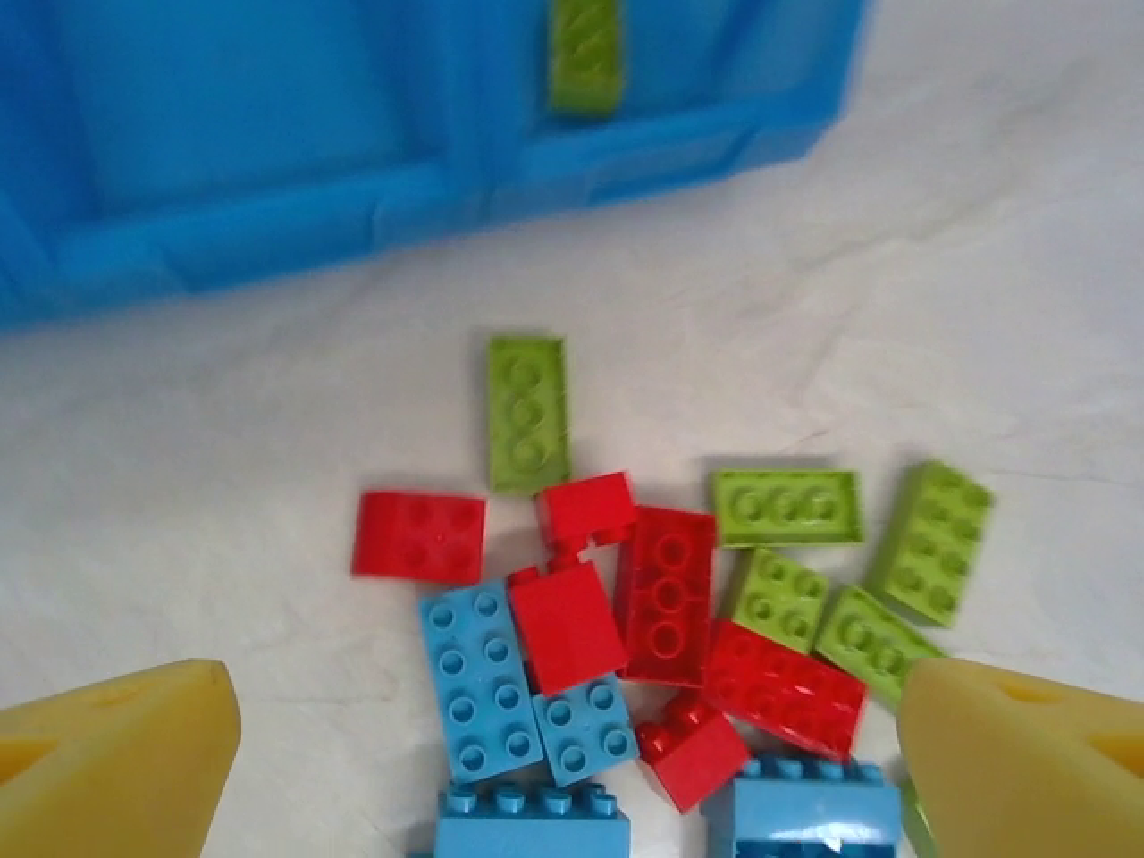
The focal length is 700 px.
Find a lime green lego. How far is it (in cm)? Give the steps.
Position in the image: (529, 460)
Edges: (525, 337), (531, 493)
Size in pixels = √((531 − 525)² + (493 − 337)²) = 156 px
Real size ≈ 6.3 cm
Distance = focal length × real size ÷ size in pixels = 700 × 6.3 ÷ 156 = 28.3 cm
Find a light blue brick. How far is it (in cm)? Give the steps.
Position in the image: (555, 823)
Edges: (438, 820), (626, 820)
Size in pixels = 626 − 438 = 188 px
Real size ≈ 6.1 cm
Distance = focal length × real size ÷ size in pixels = 700 × 6.1 ÷ 188 = 22.7 cm
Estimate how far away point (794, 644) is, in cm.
26.7
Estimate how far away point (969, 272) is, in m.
0.348
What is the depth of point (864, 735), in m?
0.282
